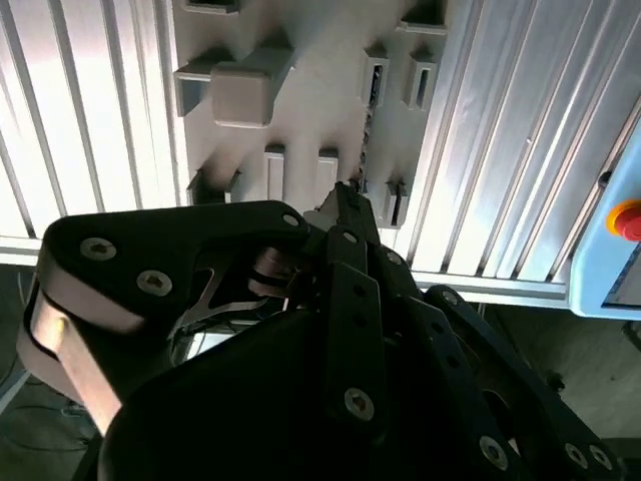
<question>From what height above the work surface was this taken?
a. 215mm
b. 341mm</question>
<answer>b. 341mm</answer>
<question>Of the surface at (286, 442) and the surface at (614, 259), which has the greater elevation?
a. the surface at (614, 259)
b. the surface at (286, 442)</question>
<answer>b. the surface at (286, 442)</answer>
